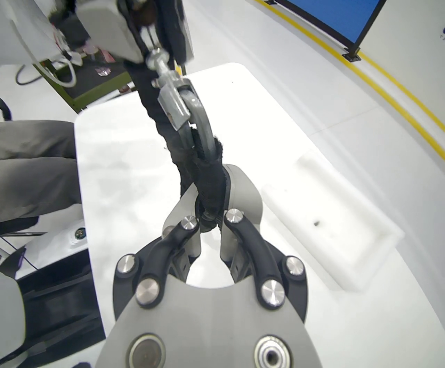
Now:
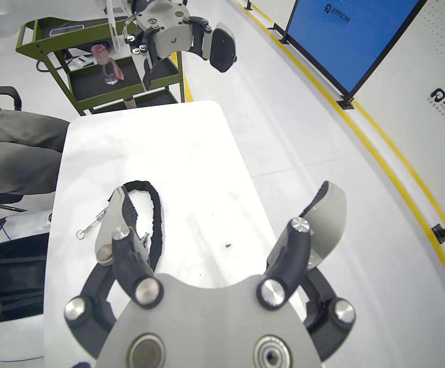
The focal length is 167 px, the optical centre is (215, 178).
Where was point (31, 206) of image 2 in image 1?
[49, 227]
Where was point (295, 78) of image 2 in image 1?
[293, 38]
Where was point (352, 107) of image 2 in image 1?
[359, 58]
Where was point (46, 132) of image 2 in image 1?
[49, 138]
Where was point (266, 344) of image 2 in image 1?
on the gripper
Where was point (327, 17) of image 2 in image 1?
out of view
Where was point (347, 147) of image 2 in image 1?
[365, 101]
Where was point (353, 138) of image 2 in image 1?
[368, 90]
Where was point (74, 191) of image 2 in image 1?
[106, 196]
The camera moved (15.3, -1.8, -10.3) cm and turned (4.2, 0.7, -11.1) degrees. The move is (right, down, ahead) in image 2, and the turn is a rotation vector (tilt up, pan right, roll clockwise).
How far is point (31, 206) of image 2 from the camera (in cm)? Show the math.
Same point in image 1: (49, 227)
Lens distortion: too large to triangulate
Depth by eye ≈ 72.3 cm
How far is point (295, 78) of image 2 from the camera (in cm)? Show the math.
Same point in image 1: (293, 38)
Lens distortion: too large to triangulate
Depth by eye ≈ 203.1 cm
